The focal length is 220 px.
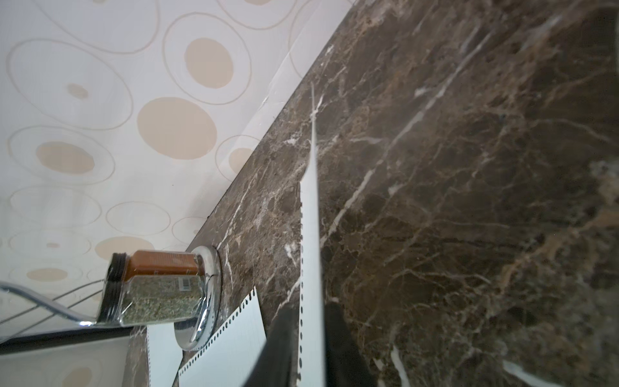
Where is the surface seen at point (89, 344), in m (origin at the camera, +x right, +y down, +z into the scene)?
(-0.687, 0.443, 0.677)

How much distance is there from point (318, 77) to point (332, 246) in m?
0.19

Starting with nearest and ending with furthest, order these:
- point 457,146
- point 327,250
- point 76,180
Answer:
point 457,146, point 327,250, point 76,180

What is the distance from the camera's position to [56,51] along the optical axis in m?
0.23

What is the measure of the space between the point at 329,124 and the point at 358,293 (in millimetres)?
153

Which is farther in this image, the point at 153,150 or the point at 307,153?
the point at 153,150

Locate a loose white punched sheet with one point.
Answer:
(311,217)

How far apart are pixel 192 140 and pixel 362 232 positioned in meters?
0.31

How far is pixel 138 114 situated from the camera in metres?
0.30

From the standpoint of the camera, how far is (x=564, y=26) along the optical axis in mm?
112

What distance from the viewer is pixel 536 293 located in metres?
0.10

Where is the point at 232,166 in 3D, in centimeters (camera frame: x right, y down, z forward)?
(-14.1, -4.5, 40.3)

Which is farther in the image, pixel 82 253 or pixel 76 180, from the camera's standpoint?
pixel 82 253

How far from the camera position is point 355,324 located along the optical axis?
0.520 feet

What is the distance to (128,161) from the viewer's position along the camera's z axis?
1.124ft

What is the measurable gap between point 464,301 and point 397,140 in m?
0.11

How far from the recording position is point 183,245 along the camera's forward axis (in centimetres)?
53.6

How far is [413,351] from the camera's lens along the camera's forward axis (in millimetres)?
129
